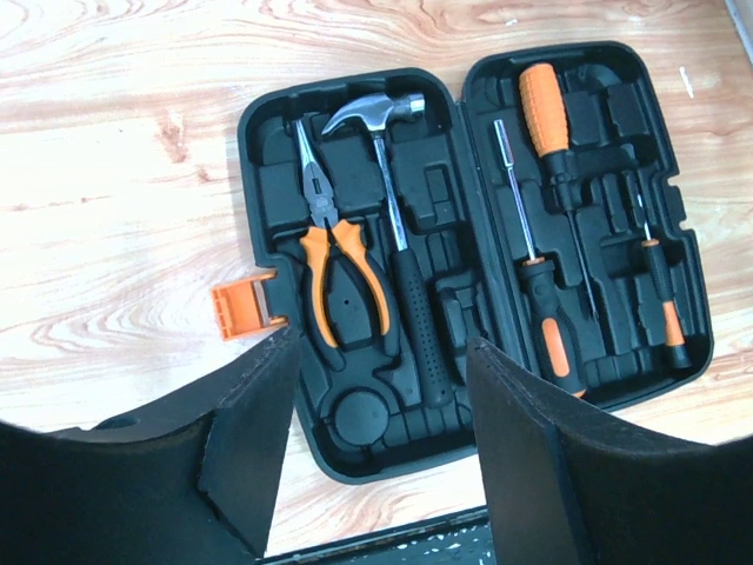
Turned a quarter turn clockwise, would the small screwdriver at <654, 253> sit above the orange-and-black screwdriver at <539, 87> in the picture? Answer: no
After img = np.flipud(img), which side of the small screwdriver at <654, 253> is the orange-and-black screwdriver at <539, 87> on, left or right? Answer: left
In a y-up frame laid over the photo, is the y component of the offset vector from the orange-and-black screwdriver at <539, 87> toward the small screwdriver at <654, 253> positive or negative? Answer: negative
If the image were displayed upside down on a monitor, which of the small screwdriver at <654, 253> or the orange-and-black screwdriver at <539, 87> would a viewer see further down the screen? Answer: the orange-and-black screwdriver
